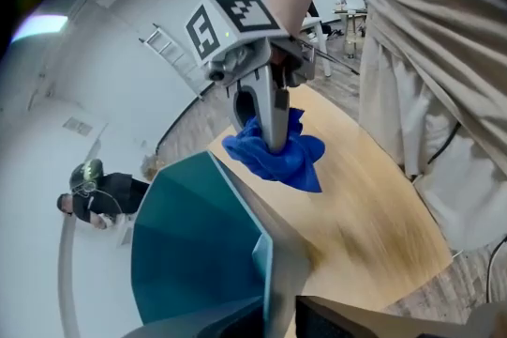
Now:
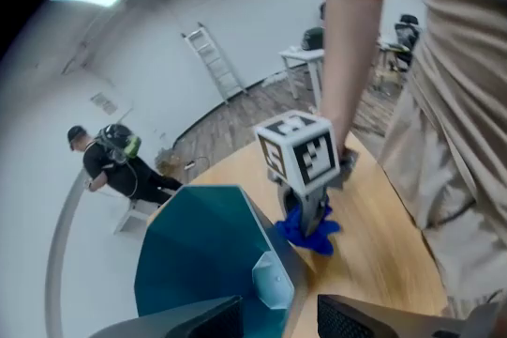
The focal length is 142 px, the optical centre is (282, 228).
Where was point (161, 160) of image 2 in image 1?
[147, 167]
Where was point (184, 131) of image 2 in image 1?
[164, 135]
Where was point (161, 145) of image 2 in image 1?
[144, 152]
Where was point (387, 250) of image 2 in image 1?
[382, 212]
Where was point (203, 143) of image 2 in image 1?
[185, 141]
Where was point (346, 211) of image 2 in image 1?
[334, 179]
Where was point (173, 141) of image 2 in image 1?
[155, 146]
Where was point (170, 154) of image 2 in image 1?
[154, 160]
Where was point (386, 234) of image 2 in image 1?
[378, 196]
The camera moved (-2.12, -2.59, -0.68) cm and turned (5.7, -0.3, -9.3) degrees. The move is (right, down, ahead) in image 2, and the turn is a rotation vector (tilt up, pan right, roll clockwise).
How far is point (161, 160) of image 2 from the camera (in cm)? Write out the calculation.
Same point in image 1: (147, 167)
Lens distortion: too large to triangulate
Depth ≈ 216.0 cm
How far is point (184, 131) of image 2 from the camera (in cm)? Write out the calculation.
Same point in image 1: (164, 135)
Lens distortion: too large to triangulate
Depth ≈ 280.3 cm
